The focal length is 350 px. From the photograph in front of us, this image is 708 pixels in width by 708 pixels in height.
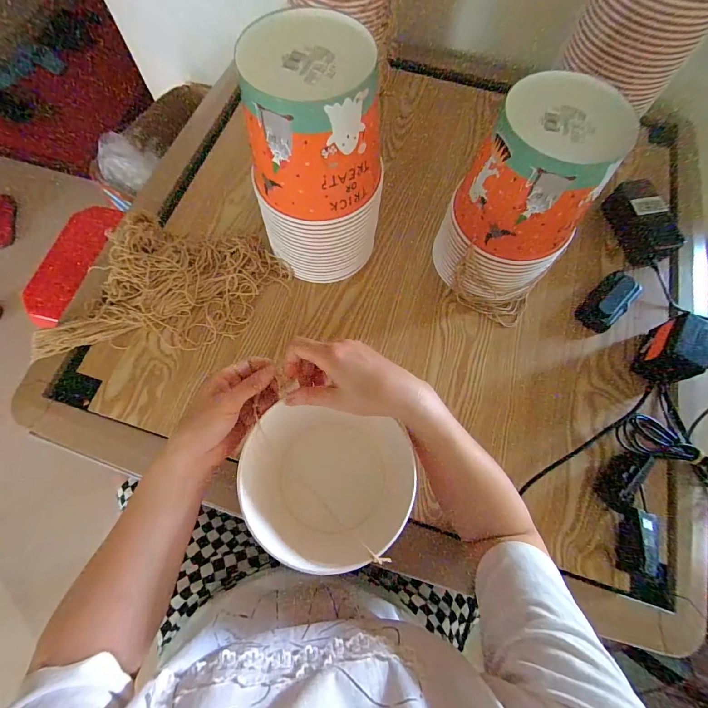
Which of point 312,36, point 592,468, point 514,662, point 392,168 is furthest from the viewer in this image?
point 392,168

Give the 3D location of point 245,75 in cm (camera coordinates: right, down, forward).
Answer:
(-9.7, -24.9, 31.6)

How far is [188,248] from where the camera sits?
0.53 metres

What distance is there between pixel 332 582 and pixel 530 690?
9.71 inches

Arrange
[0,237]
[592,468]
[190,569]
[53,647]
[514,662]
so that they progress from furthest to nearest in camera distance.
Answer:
[0,237] > [190,569] > [592,468] > [53,647] > [514,662]

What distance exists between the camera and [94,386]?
47.9 centimetres

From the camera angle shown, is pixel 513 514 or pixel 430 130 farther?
pixel 430 130

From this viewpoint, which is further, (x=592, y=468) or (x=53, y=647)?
(x=592, y=468)

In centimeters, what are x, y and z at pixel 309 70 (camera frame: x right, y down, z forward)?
(-4.1, -26.5, 33.0)

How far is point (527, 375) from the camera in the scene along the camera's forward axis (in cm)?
50.6

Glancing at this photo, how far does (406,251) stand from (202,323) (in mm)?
331

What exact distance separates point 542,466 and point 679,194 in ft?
1.94

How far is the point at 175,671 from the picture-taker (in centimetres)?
29.5

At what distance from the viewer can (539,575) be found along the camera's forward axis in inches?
12.12

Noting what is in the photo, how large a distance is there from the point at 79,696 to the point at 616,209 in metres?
0.86

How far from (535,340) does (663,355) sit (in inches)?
6.18

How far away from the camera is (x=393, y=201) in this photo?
1.985ft

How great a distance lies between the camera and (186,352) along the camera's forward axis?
0.50 metres

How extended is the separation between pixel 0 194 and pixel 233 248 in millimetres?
1632

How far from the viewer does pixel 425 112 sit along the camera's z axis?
0.68m

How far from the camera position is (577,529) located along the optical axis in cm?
43.9

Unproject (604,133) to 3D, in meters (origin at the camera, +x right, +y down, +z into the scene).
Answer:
(0.251, -0.222, 0.355)

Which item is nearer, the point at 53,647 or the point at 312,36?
the point at 53,647
